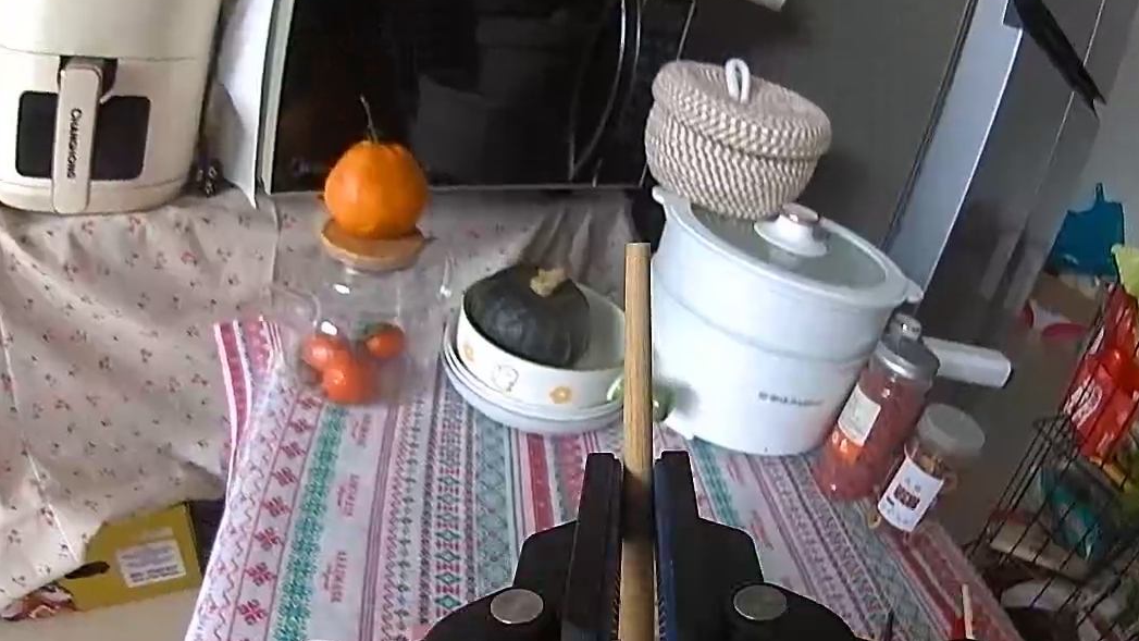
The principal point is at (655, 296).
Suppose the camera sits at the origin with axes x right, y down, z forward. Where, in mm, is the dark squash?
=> [-87, 8, 524]
